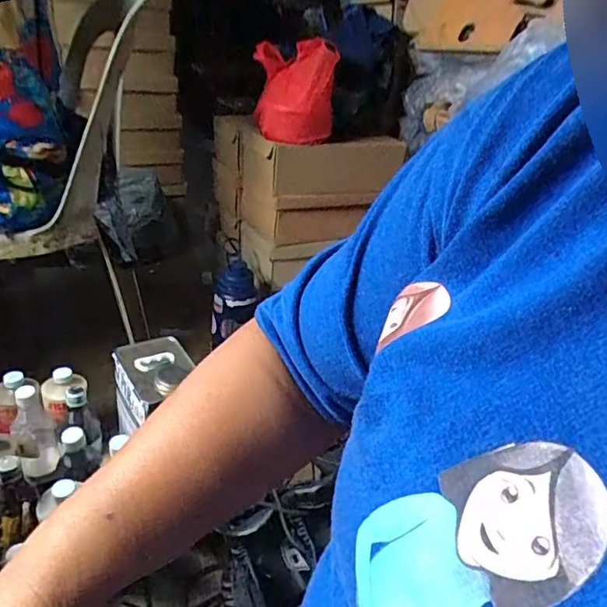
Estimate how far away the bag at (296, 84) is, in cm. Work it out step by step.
Endpoints: (301, 40), (300, 145)
Real size ≈ 20.6 cm
Apparent size = sqrt((301 - 300)^2 + (145 - 40)^2) = 105 px
Focal length ≈ 540 px
Distance = focal length * real size / apparent size = 540 * 20.6 / 105 = 105.9 cm
